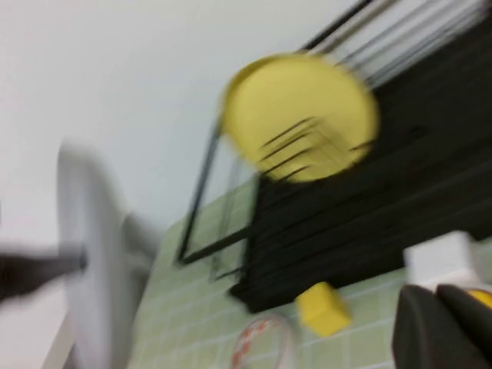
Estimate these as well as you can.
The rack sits 0.504 metres from the camera.
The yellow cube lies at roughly 0.476 metres from the camera.
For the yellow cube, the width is 0.049 metres.
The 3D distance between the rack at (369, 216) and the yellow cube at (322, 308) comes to 0.112 metres.
